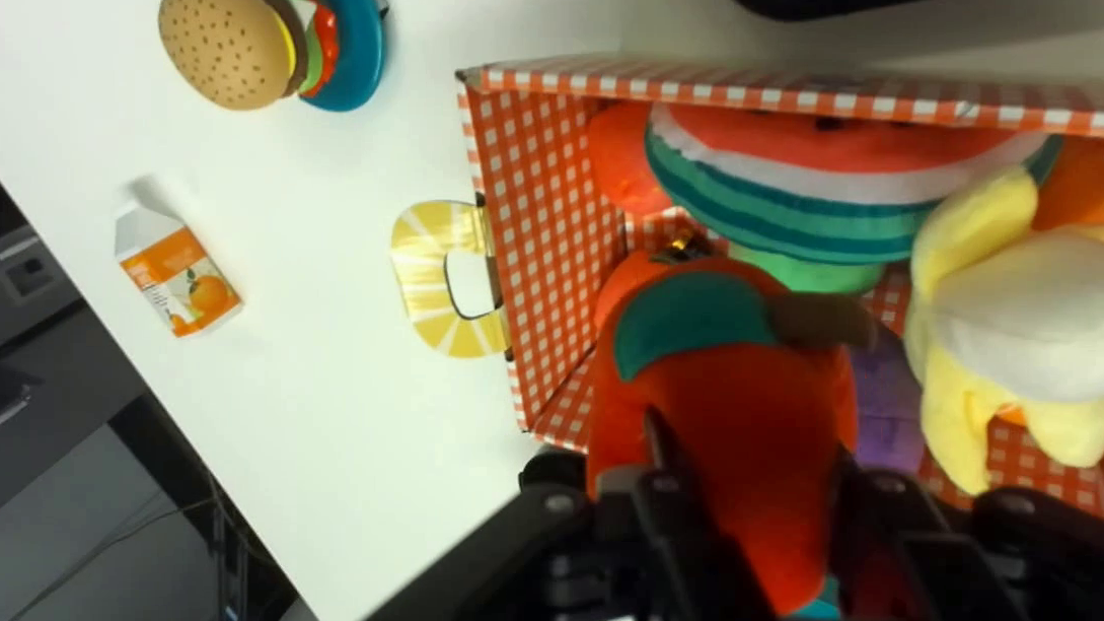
The purple plush at pixel column 889, row 395 from the toy burger at pixel column 225, row 50, distance?
(1) 137 cm (2) 33 cm (3) 68 cm
2
How far should the jaws open to grab the juice carton?
(1) 14 cm (2) 9 cm (3) 4 cm (4) 6 cm
4
What's the camera depth reading for the purple plush at pixel column 889, row 395?
(1) 127 cm (2) 60 cm (3) 13 cm (4) 28 cm
4
The juice carton — depth?
(1) 31 cm (2) 56 cm
2
